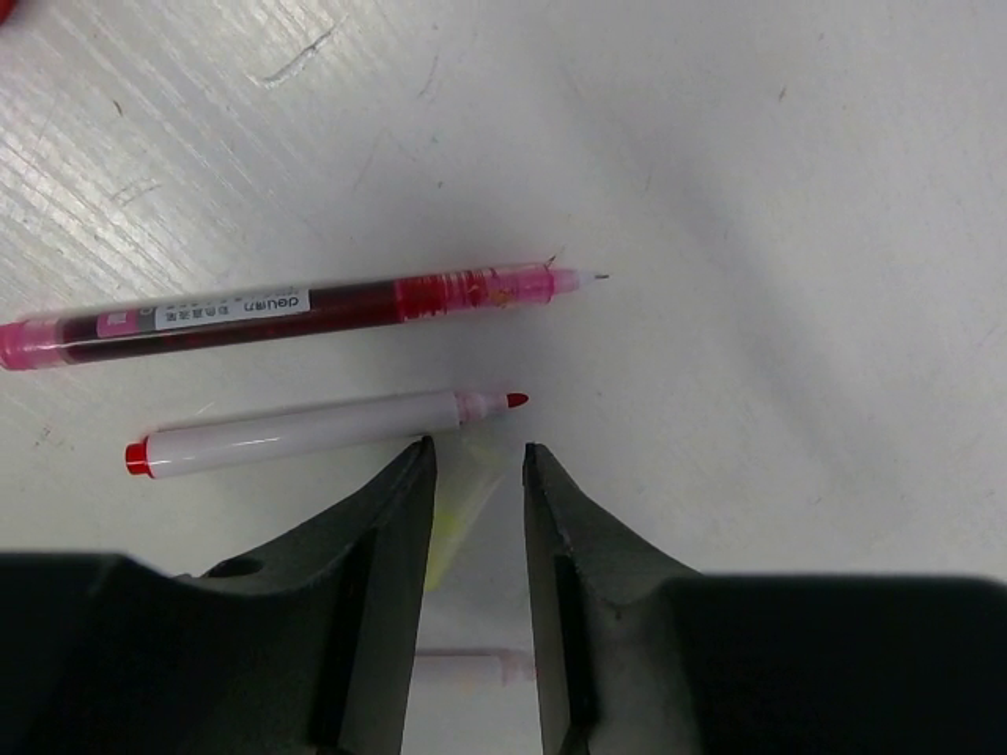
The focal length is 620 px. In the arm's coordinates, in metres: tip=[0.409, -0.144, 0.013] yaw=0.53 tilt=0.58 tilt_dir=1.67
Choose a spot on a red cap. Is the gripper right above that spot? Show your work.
Red cap: at (137, 464)
Going straight down, the gripper lands at: (472, 445)
Offset right in the picture ~ -0.076 m
Offset up in the picture ~ 0.004 m
Picture right, in the arm's axes = (cos(yaw), sin(yaw)) = (cos(0.53), sin(0.53)) = (0.863, 0.506)
Picture up, in the arm's axes = (-sin(yaw), cos(yaw)) = (-0.506, 0.863)
Move = offset right * picture right + offset up * picture up = -0.076 * (0.863, 0.506) + 0.004 * (-0.506, 0.863) = (-0.068, -0.035) m
New position = tip + move = (0.409, -0.144) + (-0.068, -0.035) = (0.341, -0.179) m
Distance to move = sqrt((-0.068)**2 + (-0.035)**2) = 0.076 m
Lined up (within 0.02 m)? 0.076 >= 0.02, so no
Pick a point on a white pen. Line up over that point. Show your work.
White pen: at (205, 447)
Going straight down, the gripper lands at: (472, 445)
Offset right in the picture ~ -0.061 m
Offset up in the picture ~ 0.006 m
Picture right, in the arm's axes = (cos(yaw), sin(yaw)) = (cos(0.53), sin(0.53)) = (0.863, 0.506)
Picture up, in the arm's axes = (-sin(yaw), cos(yaw)) = (-0.506, 0.863)
Move = offset right * picture right + offset up * picture up = -0.061 * (0.863, 0.506) + 0.006 * (-0.506, 0.863) = (-0.056, -0.026) m
New position = tip + move = (0.409, -0.144) + (-0.056, -0.026) = (0.353, -0.170) m
Distance to move = sqrt((-0.056)**2 + (-0.026)**2) = 0.062 m
Lined up before moving (within 0.02 m)? 0.062 >= 0.02, so no
